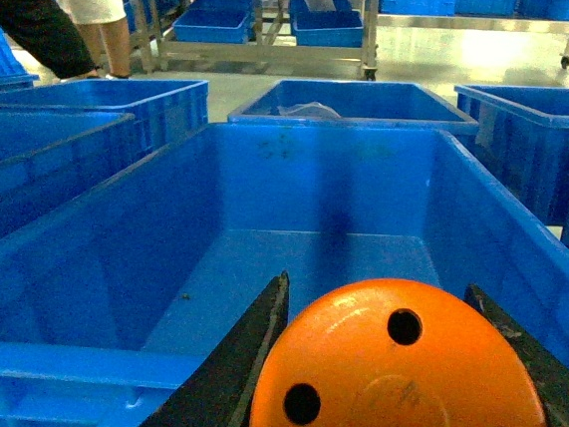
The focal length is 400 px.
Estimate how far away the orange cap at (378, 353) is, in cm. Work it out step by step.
Actual size ≈ 4.0 cm
Endpoints: (270, 353), (514, 353)
Apparent size = 514 - 270 = 244 px
Distance = focal length * actual size / apparent size = 400 * 4.0 / 244 = 6.6 cm
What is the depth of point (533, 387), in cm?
6.4
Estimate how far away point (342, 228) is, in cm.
56.9
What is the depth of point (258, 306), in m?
0.085
